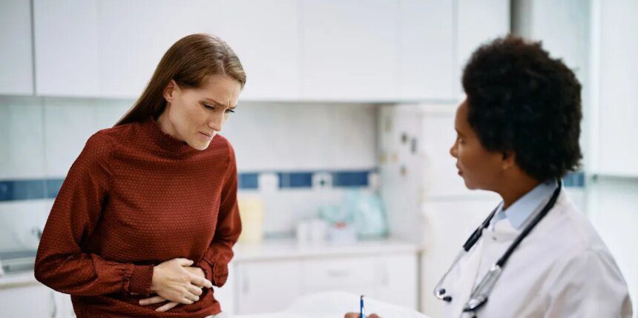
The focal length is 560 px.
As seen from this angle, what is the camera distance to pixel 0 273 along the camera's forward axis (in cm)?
261

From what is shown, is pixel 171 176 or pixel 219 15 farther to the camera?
pixel 219 15

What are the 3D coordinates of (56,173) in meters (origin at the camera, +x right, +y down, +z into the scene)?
(-1.42, 0.08, 3.05)

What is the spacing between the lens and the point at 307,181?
3670mm

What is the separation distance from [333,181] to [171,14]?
1.47 metres

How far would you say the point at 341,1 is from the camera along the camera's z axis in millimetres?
3268

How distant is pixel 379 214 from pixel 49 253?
247 cm

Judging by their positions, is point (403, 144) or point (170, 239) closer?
point (170, 239)

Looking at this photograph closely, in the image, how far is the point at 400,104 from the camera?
3.55m

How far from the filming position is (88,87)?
2.86 metres

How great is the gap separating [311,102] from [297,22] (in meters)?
0.62

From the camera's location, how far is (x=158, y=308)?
1.53 metres

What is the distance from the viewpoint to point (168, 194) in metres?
1.55

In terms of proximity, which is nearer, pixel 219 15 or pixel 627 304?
pixel 627 304

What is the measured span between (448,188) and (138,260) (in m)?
2.16

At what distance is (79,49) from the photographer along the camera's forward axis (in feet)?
9.28

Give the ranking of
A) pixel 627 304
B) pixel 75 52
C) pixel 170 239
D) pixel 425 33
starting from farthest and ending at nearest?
pixel 425 33 → pixel 75 52 → pixel 170 239 → pixel 627 304

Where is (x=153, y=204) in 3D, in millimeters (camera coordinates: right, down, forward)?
(-443, 124, 1518)

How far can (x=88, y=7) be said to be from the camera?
9.29ft

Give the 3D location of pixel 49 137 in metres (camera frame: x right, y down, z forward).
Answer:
(-1.44, -0.12, 3.02)

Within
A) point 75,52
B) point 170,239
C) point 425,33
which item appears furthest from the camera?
point 425,33

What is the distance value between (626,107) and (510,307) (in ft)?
9.07

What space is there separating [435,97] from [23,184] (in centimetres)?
239
